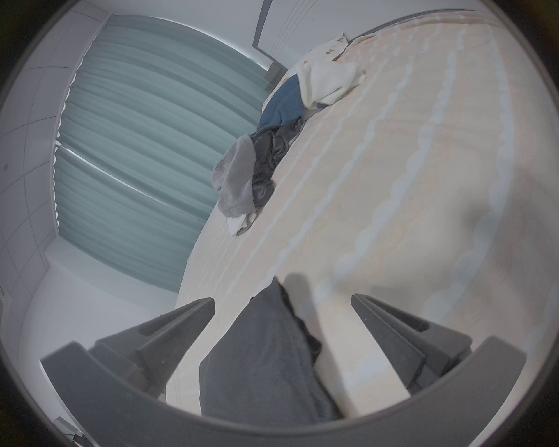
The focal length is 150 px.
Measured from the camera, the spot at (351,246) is 5.0 inches away.
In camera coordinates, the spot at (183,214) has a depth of 61.6 inches.
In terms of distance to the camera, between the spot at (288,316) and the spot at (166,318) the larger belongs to the spot at (288,316).
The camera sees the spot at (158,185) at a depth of 51.7 inches.
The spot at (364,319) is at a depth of 2.9 inches.
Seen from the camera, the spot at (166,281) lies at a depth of 78.9 inches.
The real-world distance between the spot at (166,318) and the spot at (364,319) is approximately 4.2 inches.
